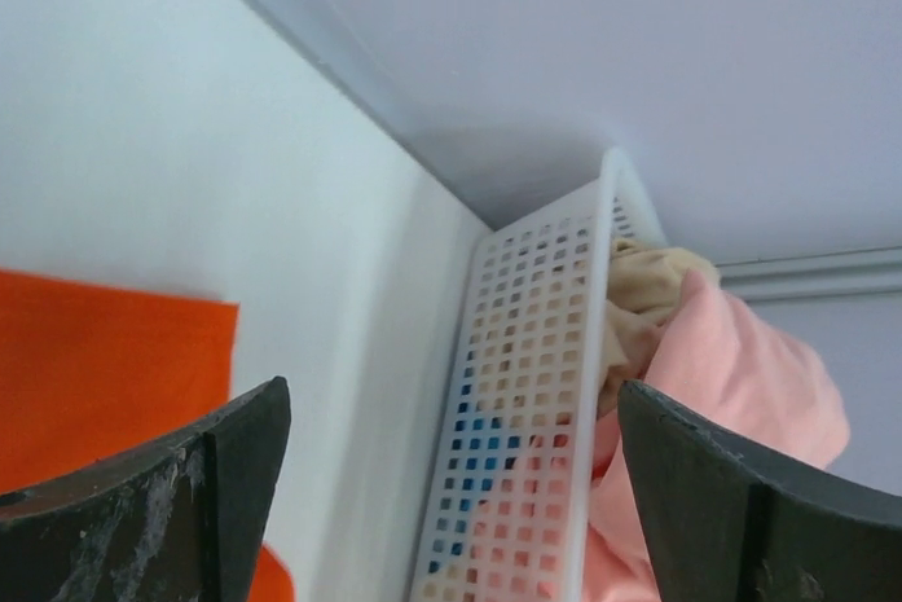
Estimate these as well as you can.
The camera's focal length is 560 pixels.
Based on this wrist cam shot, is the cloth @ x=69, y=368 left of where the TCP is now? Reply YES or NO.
YES

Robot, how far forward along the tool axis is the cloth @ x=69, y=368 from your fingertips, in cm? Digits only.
1.5

